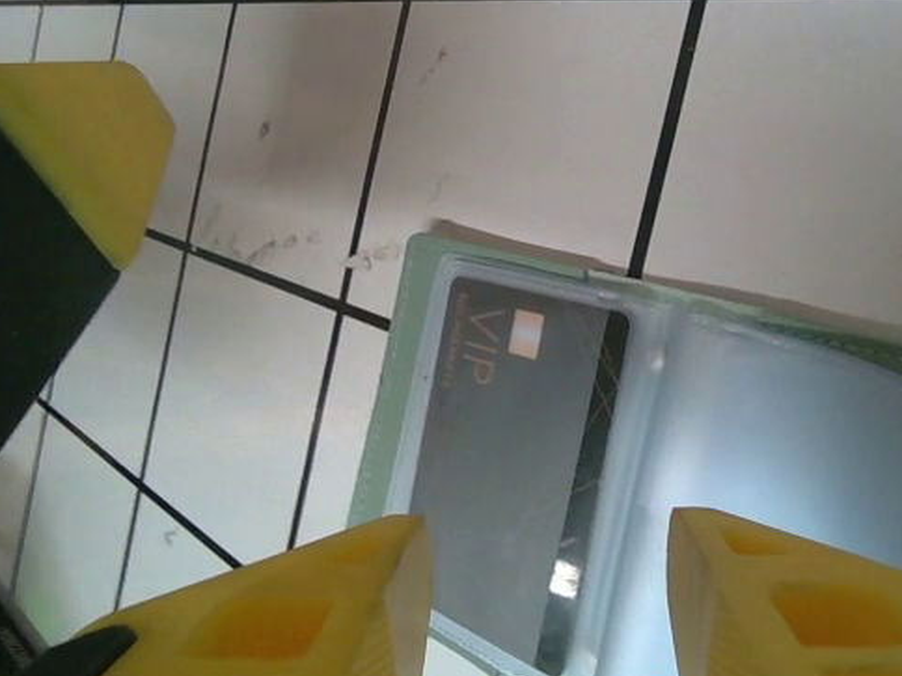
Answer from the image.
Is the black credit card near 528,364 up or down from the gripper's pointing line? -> Down
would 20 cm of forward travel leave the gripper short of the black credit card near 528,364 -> No
